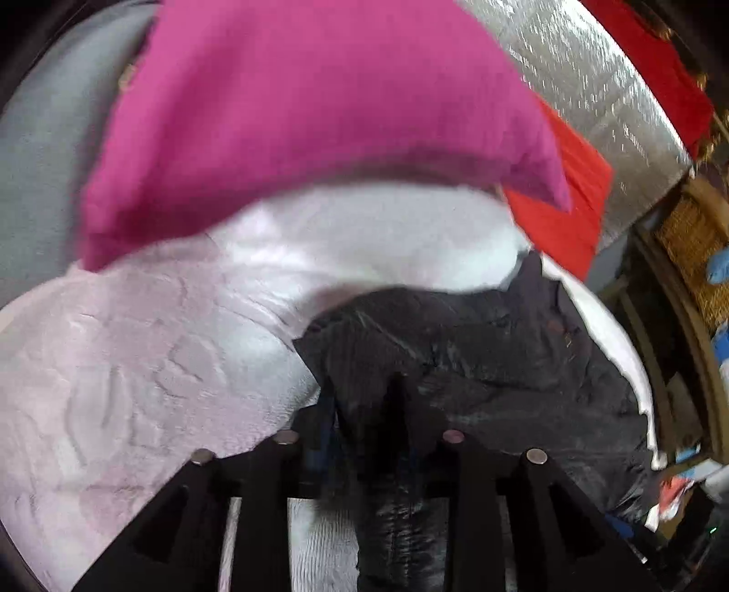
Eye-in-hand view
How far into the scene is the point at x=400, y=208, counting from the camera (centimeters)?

22.4 centimeters.

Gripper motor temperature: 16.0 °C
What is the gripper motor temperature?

16.0 °C

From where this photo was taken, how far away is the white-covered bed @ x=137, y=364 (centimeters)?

11.3 centimeters.

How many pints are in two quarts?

There are four pints in two quarts.

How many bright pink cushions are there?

There is one bright pink cushion.

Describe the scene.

A black garment lies crumpled on a pale, shiny quilted surface, with dark gripper parts in front of it. A vivid cushion is at the top, and red fabric and a silvery surface are behind it. Some wooden framing and clutter can be seen on the right.

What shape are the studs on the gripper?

The studs on the gripper are round.

